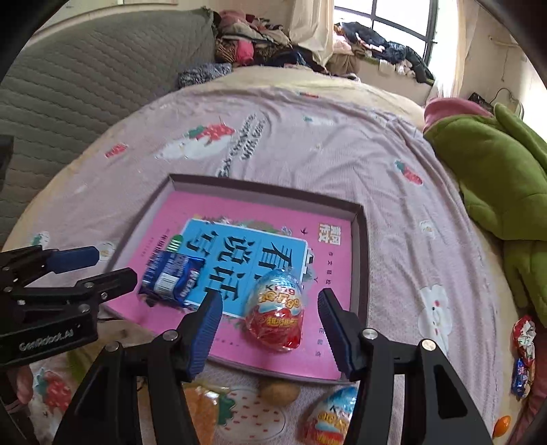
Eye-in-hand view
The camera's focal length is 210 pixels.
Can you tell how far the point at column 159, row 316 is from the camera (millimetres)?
It's 201 mm away.
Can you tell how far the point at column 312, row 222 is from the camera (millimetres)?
It's 281 mm away.
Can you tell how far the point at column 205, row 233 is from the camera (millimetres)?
It's 267 mm away.
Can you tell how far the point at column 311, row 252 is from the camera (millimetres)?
It's 255 mm away.
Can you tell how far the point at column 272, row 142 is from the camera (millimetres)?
It's 398 mm away.
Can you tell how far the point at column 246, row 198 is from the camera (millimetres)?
It's 298 mm away.
